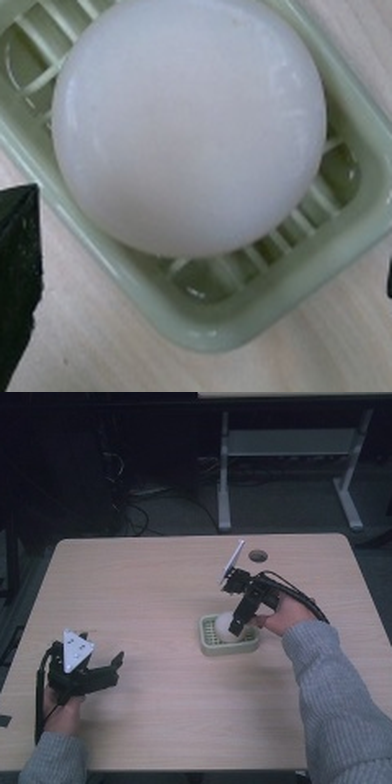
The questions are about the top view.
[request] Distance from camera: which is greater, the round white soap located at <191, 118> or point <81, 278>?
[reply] I think point <81, 278>.
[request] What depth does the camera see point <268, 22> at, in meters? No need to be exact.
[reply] Close to 0.11 m.
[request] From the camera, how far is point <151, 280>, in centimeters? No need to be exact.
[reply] Somewhere near 15 cm.
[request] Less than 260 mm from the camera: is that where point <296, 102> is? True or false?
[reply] true
